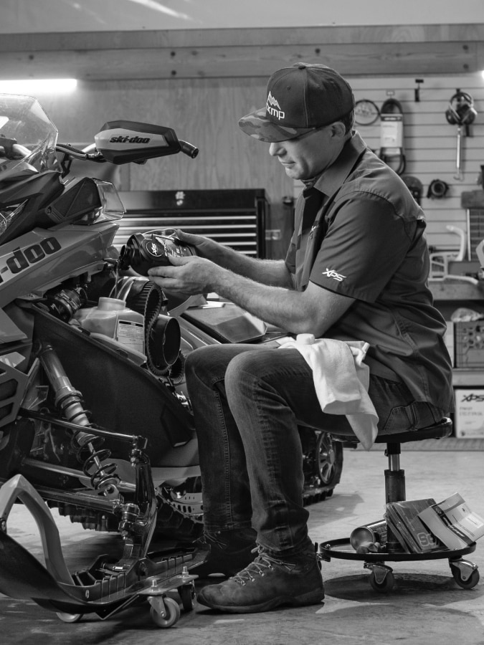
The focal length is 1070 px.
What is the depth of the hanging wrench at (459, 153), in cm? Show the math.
Edges: (461, 125), (457, 180)
Actual span parallel to the image plane ≈ 36.7 cm
Span in pixels = √((461 - 457)² + (180 - 125)²) = 55 px
Depth = focal length · actual span / span in pixels = 1070 · 36.7 / 55 = 714.0 cm
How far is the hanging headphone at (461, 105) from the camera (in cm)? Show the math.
Edges: (460, 89), (460, 126)
Actual span parallel to the image plane ≈ 24.7 cm
Span in pixels = 126 - 89 = 37 px
Depth = focal length · actual span / span in pixels = 1070 · 24.7 / 37 = 714.3 cm
